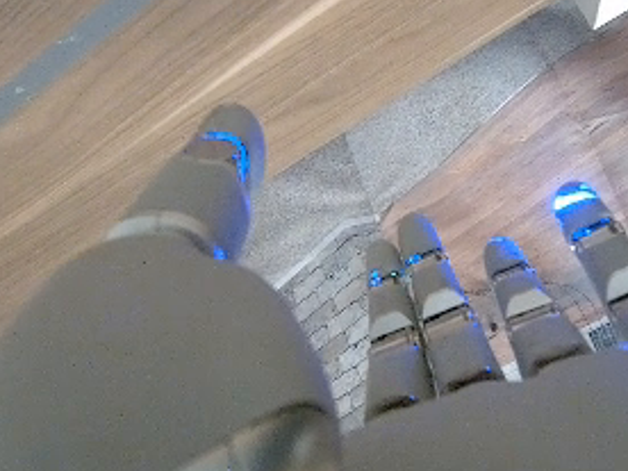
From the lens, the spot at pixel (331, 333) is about 21.8 inches away.
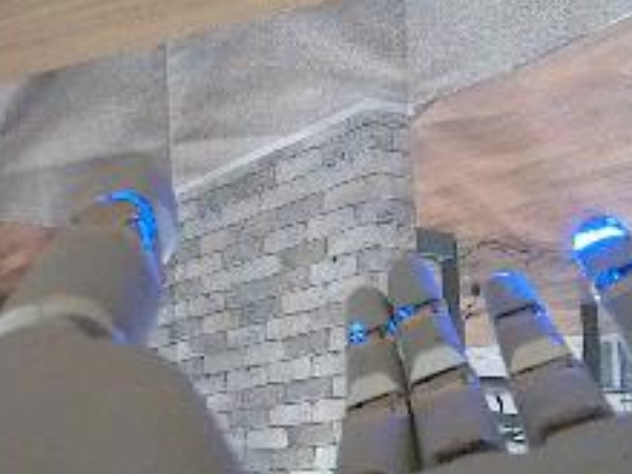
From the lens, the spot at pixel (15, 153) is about 25.2 inches away.
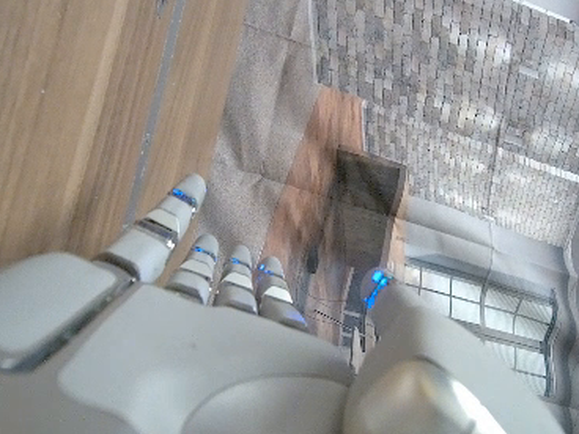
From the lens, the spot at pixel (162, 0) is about 9.5 inches away.
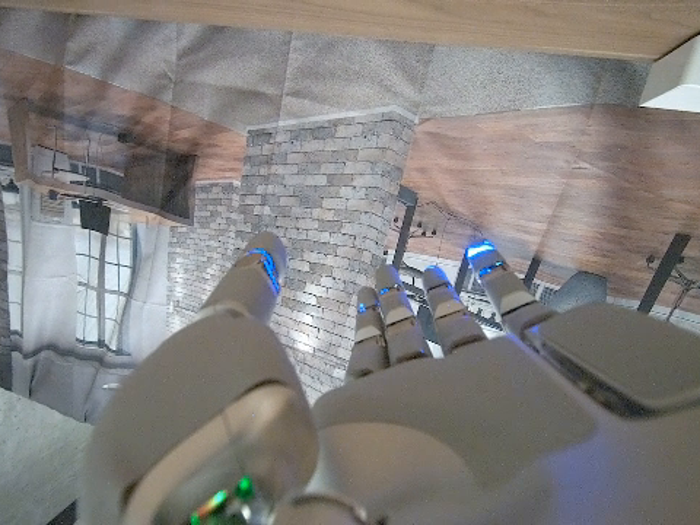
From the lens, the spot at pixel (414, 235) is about 21.3 inches away.
